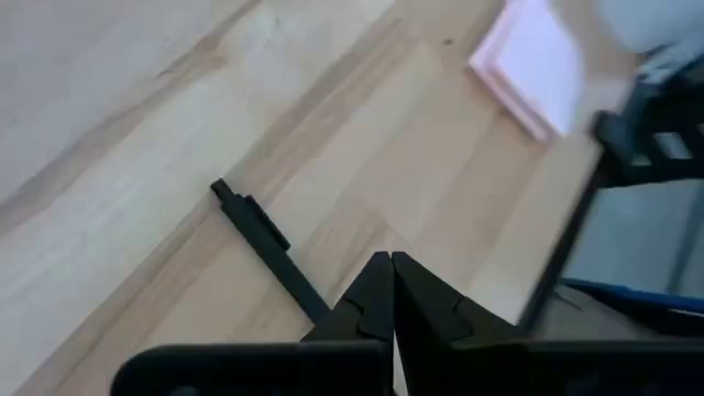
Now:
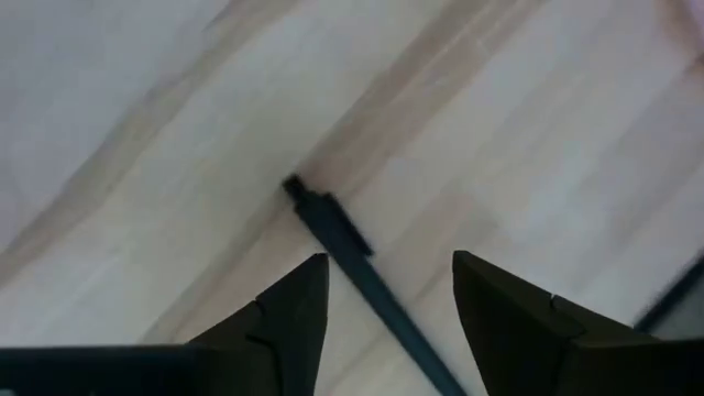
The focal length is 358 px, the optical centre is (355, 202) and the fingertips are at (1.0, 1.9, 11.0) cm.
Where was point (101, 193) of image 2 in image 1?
[58, 189]
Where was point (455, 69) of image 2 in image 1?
[337, 112]
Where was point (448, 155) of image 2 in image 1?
[340, 172]
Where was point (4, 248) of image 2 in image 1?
out of view
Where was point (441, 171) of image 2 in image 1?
[336, 183]
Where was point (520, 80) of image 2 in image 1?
[385, 121]
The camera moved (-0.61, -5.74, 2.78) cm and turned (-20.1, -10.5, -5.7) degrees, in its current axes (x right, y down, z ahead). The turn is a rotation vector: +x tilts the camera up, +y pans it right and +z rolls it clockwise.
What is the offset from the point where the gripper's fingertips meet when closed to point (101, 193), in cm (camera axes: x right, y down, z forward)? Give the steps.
In image 1: (58, 189)
Lens distortion: small
Corrected for the turn = (58, 189) rotated by (20.1, 10.5, 5.7) degrees = (144, 40)
Parallax in y = 40 − 193 = -153 px
Pixels from centre = 40 − 202 = -162 px
Depth = (focal length × move down − pixels from centre × move ahead) / parallax = (358 × (-5.74) − (-162) × 2.78) / (-153) = (-2054.92 − (-450.36)) / (-153) = -1604.56 / (-153) = 10.5 cm
Right of the camera = (x − centre x) × depth / focal length = (101 − 355) × 10.5 / 358 = -7.4 cm
Down from the camera = (y − centre y) × depth / focal length = (193 − 202) × 10.5 / 358 = -0.3 cm
From the fingertips = (right, down, depth) − fingertips = (-7.4, -0.3, 10.5) − (1.0, 1.9, 11.0) = (-8.4, -2.2, -0.5) cm
Would the fingertips close on that exact spot? no
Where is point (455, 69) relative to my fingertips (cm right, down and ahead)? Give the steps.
In image 1: (337, 112)
Lens distortion: small
Corrected for the turn = (337, 112) rotated by (20.1, 10.5, 5.7) degrees = (424, -42)
Parallax in y = -42 − 69 = -111 px
Pixels from centre = -42 − 202 = -244 px
Depth = (focal length × move down − pixels from centre × move ahead) / parallax = (358 × (-5.74) − (-244) × 2.78) / (-111) = (-2054.92 − (-678.32)) / (-111) = -1376.6 / (-111) = 12.4 cm
Right of the camera = (x − centre x) × depth / focal length = (455 − 355) × 12.4 / 358 = 3.5 cm
Down from the camera = (y − centre y) × depth / focal length = (69 − 202) × 12.4 / 358 = -4.6 cm
From the fingertips = (right, down, depth) − fingertips = (3.5, -4.6, 12.4) − (1.0, 1.9, 11.0) = (2.5, -6.5, 1.4) cm
Would the fingertips close on that exact spot? no
